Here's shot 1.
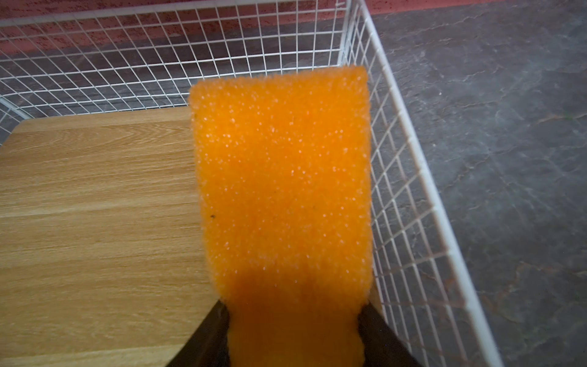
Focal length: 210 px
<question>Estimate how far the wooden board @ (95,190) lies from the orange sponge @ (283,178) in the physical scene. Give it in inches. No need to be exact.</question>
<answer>6 inches</answer>
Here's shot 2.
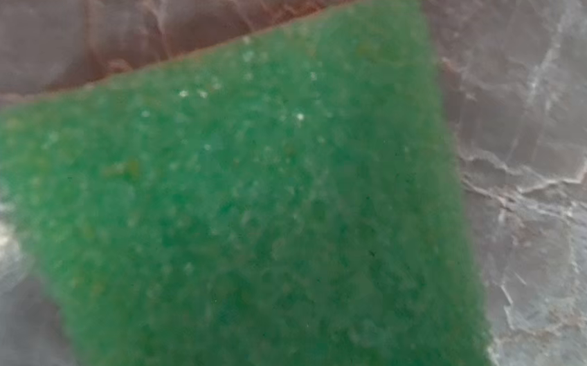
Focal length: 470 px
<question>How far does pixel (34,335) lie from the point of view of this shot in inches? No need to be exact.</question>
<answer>4 inches</answer>
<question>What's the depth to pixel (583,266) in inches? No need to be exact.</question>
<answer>5 inches</answer>
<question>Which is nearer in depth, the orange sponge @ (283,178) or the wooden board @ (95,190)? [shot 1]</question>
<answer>the orange sponge</answer>
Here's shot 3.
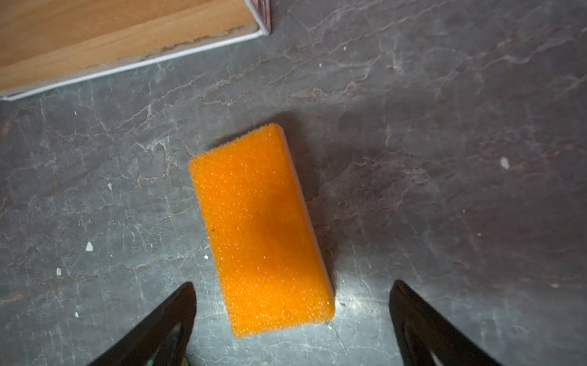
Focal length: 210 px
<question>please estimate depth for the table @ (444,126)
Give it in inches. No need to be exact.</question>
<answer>5 inches</answer>
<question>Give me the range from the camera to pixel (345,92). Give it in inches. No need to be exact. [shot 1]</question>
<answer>3 inches</answer>
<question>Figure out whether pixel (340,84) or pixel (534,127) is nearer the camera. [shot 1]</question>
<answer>pixel (340,84)</answer>
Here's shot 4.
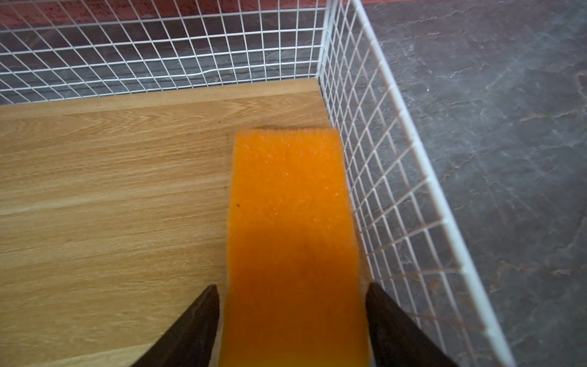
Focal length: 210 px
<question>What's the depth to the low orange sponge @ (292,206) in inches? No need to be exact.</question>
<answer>5 inches</answer>
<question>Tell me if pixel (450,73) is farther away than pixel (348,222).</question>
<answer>yes</answer>
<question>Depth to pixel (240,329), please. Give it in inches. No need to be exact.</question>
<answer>4 inches</answer>
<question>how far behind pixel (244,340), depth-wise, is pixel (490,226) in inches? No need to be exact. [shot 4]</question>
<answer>2 inches</answer>
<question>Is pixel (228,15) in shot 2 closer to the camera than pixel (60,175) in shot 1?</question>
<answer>yes</answer>
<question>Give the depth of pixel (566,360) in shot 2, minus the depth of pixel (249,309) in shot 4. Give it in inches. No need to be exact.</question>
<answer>1 inch</answer>
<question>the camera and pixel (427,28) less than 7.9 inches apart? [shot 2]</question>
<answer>yes</answer>
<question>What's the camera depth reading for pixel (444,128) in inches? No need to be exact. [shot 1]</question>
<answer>7 inches</answer>
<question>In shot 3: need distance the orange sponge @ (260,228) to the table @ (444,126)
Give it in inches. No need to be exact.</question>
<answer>5 inches</answer>
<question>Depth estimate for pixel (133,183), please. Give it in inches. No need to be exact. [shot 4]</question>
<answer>5 inches</answer>
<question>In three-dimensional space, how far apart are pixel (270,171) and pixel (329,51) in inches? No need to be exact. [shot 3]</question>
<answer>3 inches</answer>
